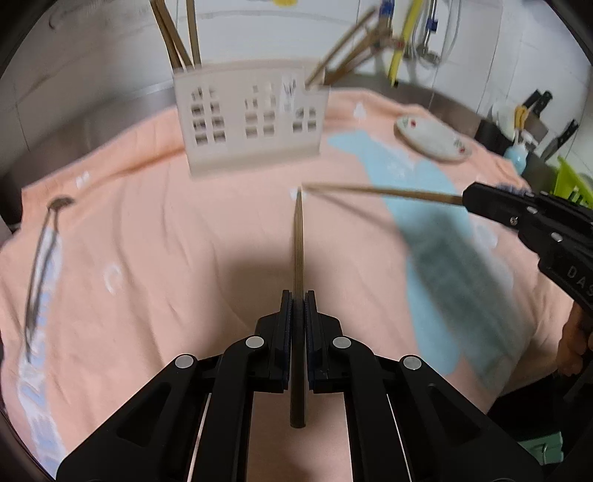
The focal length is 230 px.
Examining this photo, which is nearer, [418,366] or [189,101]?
[418,366]

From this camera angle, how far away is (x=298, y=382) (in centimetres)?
10.2

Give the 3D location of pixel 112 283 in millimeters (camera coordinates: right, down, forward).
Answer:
(-176, 41, 160)

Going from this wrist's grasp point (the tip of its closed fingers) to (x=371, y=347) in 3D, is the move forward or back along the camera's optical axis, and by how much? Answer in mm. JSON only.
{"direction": "forward", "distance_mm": 24}

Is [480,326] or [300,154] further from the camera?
[300,154]

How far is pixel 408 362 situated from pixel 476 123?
0.64 meters

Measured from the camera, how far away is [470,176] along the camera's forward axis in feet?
1.15

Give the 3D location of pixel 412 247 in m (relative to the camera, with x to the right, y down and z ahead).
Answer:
(0.123, 0.008, 0.225)

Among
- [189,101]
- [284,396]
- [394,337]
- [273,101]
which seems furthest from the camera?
[273,101]

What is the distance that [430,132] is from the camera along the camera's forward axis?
440 mm

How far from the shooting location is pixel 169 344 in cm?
13.9

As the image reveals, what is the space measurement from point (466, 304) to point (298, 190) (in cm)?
23.0

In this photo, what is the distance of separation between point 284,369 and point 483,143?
705 mm

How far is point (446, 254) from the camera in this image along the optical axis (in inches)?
8.75

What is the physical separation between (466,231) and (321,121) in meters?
0.25

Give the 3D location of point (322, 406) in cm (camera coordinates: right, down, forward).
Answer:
(1.7, 11.3, 12.4)

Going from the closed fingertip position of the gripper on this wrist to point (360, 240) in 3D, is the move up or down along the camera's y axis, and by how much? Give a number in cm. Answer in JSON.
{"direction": "up", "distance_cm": 3.4}

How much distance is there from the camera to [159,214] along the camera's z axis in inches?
8.73

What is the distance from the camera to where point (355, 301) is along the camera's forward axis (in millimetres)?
180

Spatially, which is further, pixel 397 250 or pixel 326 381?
pixel 397 250

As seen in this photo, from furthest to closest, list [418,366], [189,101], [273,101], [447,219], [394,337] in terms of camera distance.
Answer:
1. [447,219]
2. [273,101]
3. [189,101]
4. [394,337]
5. [418,366]

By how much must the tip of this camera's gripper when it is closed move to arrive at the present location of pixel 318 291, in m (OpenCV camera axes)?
(0.017, 0.008, 0.053)

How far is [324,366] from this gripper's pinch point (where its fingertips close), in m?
0.06

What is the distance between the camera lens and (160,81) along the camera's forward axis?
246mm

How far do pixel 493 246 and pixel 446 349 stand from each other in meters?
0.20

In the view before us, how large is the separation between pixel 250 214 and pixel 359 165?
0.19m

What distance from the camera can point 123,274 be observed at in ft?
0.55
